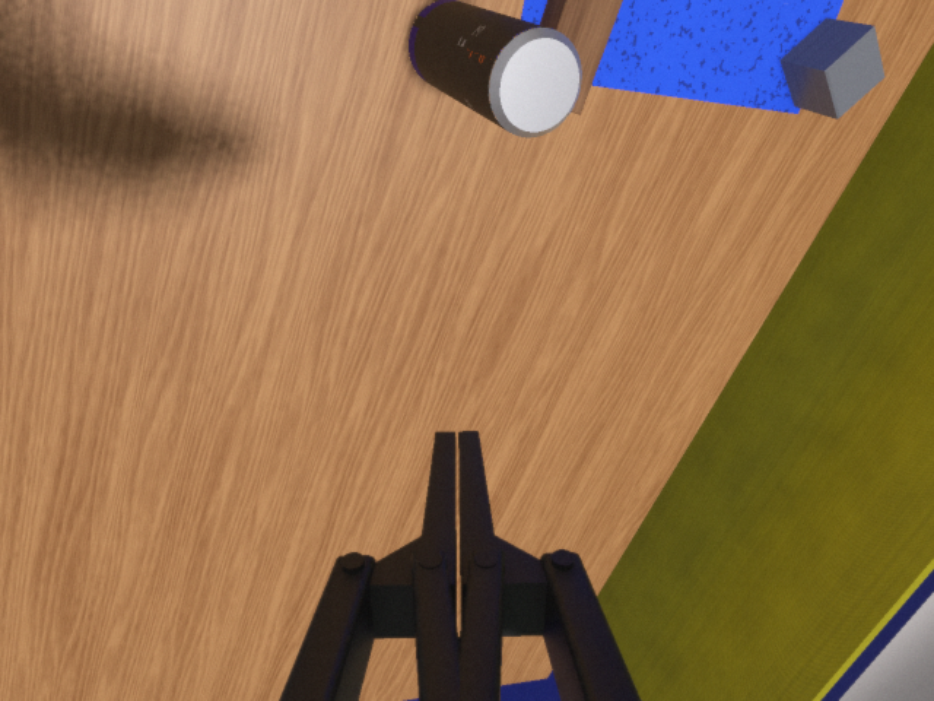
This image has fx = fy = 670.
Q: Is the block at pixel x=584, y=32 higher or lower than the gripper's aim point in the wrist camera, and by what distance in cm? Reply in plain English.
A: To bring the jaws onto the block at pixel x=584, y=32 vertically in the wrist view, the gripper should travel 10.1 cm up.
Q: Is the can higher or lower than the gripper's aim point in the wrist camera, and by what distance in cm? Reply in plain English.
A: To bring the jaws onto the can vertically in the wrist view, the gripper should travel 8.7 cm up.
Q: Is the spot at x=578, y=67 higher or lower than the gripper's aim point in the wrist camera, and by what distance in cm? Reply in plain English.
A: To bring the jaws onto the spot at x=578, y=67 vertically in the wrist view, the gripper should travel 8.5 cm up.
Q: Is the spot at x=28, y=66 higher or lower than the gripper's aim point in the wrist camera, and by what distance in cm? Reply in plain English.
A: To bring the jaws onto the spot at x=28, y=66 vertically in the wrist view, the gripper should travel 8.5 cm up.
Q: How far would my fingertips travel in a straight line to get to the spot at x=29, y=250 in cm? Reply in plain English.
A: The distance separating the spot at x=29, y=250 from the fingertips is 36.0 cm.
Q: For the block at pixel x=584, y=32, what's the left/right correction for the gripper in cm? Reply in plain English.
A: Measured sideways from the fingers, the position of the block at pixel x=584, y=32 is 8.7 cm to the right.
